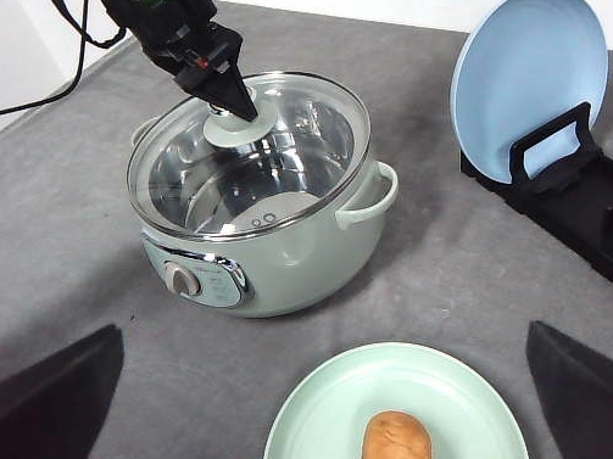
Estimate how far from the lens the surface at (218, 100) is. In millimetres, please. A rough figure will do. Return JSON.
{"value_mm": 478}
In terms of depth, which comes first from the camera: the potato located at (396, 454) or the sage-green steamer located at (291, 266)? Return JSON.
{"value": "potato"}
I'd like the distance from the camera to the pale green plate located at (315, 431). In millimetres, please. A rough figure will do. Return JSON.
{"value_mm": 466}
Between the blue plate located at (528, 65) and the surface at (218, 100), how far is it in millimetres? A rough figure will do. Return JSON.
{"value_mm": 328}
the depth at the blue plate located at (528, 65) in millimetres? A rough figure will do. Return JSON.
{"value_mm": 569}
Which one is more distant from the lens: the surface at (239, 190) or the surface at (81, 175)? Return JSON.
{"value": "surface at (81, 175)"}
